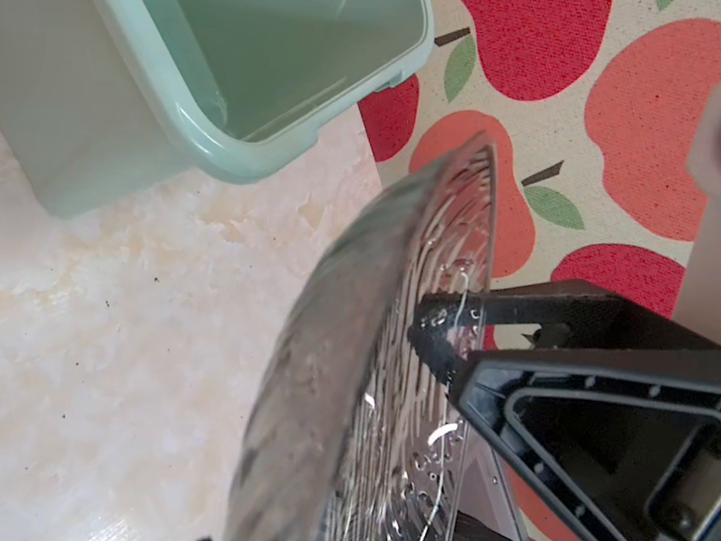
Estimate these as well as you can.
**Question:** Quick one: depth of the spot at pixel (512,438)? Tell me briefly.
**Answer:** 6.6 inches, roughly.

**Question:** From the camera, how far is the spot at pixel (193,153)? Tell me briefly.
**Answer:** About 8.3 inches.

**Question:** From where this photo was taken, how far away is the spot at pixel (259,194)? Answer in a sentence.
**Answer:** It's about 19.8 inches away.

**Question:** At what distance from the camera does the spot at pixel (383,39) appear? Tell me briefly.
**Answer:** 15.4 inches, roughly.

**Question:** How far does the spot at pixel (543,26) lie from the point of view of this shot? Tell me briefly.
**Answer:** 23.9 inches.

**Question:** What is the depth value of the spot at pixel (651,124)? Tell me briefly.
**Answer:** 23.2 inches or so.

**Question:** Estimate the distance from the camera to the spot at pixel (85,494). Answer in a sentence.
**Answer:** The spot at pixel (85,494) sits about 13.0 inches away.

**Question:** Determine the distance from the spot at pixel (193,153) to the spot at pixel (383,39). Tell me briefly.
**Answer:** approx 8.8 inches

